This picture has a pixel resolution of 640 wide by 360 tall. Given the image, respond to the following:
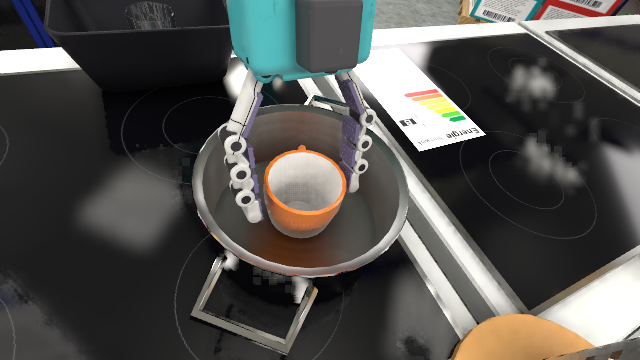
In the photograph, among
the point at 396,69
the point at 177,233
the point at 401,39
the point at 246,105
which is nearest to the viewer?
the point at 246,105

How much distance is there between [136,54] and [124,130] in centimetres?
8.9

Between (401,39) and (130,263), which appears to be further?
(401,39)

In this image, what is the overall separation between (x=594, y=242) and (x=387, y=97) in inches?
12.78

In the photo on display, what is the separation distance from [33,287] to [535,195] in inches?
21.13

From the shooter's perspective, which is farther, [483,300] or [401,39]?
[401,39]

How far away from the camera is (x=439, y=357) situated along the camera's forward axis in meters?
0.26

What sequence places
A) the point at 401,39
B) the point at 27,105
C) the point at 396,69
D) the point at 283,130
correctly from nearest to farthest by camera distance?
the point at 283,130 < the point at 27,105 < the point at 396,69 < the point at 401,39

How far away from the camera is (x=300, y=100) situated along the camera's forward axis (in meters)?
0.44

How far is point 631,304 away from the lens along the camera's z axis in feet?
1.06

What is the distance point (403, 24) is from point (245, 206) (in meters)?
3.18

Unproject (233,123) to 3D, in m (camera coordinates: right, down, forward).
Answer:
(-0.059, -0.039, 0.208)

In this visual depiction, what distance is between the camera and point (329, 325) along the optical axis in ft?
0.85

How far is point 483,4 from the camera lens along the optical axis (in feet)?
9.42

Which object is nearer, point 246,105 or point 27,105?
point 246,105

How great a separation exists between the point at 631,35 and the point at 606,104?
51.8cm

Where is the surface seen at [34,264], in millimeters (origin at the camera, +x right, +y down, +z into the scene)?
(-236, 70, 252)

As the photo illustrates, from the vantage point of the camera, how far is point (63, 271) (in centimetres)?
25.2

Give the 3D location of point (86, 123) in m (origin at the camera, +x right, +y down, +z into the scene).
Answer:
(-0.271, -0.066, 0.354)

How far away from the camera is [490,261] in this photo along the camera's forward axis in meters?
0.32

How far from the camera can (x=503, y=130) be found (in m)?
0.48

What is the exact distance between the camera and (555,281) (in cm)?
32.2

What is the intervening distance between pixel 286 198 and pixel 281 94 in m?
0.20
